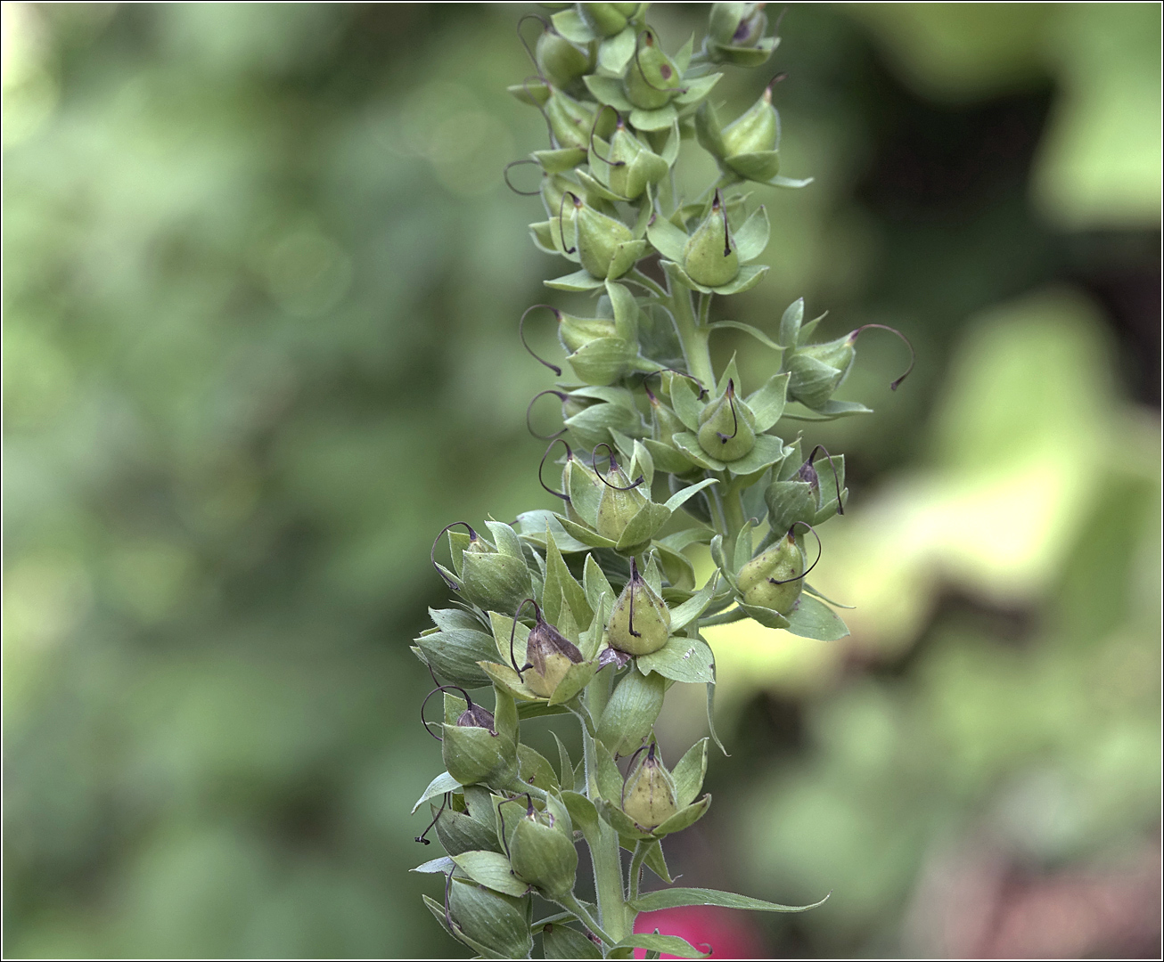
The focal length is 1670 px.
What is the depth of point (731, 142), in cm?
34.4
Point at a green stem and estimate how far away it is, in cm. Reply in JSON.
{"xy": [605, 833], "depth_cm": 29.9}
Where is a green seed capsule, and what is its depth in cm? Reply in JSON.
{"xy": [545, 849], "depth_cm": 28.4}
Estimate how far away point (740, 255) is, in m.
0.327
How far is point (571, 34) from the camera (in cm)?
34.9
